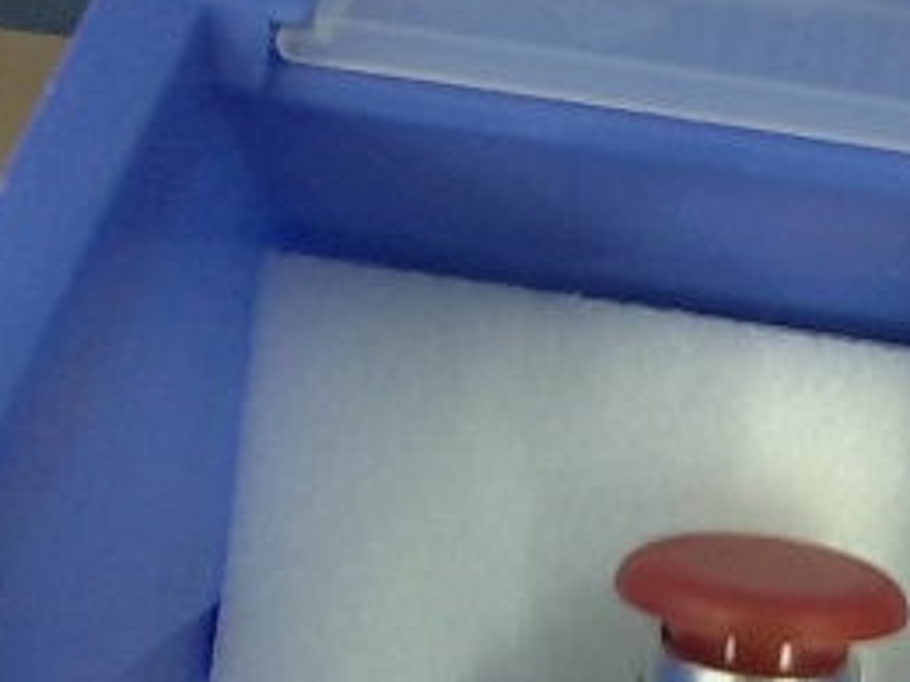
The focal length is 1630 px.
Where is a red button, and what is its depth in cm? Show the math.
Position in the image: (743, 599)
Opposite edges: (619, 594), (909, 616)
Apparent size = √((909 − 619)² + (616 − 594)²) = 291 px
True size ≈ 3.9 cm
Depth = focal length × true size ÷ apparent size = 1630 × 3.9 ÷ 291 = 21.8 cm
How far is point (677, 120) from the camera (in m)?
0.189
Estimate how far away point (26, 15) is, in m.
0.253
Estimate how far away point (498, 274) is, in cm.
22.6
